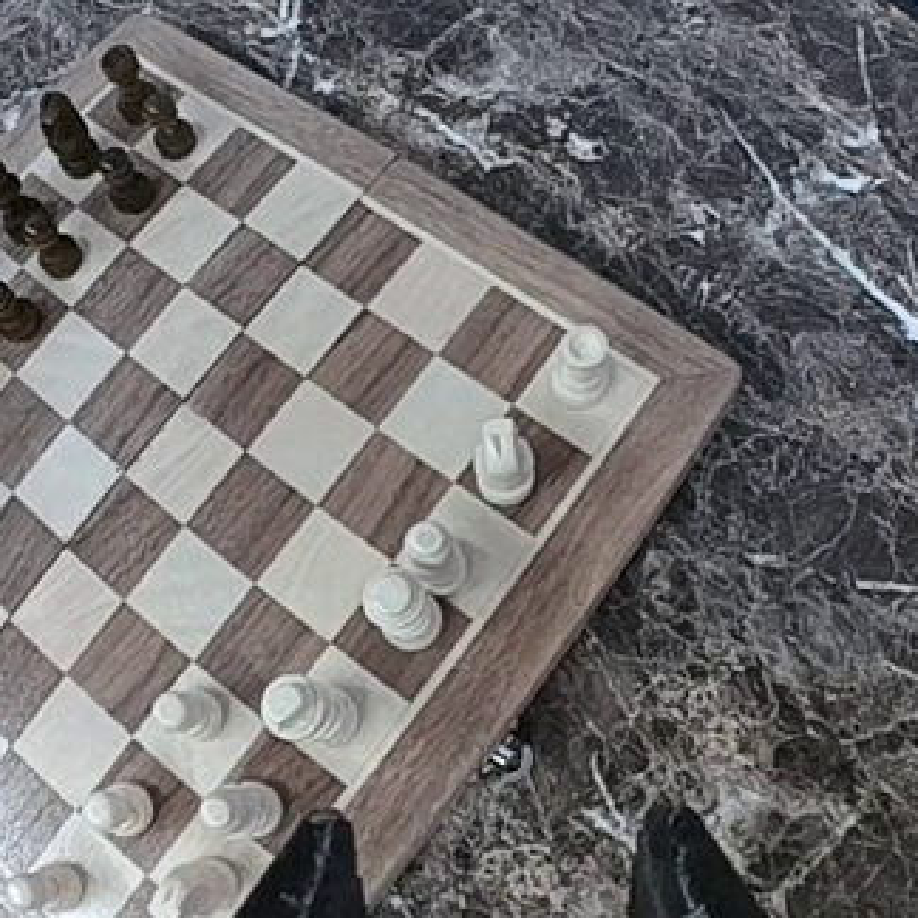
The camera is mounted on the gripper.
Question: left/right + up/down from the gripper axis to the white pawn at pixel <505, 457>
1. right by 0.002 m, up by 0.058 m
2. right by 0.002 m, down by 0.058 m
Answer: 2

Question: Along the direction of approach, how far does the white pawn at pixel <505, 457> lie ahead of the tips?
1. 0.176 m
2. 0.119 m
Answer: 1

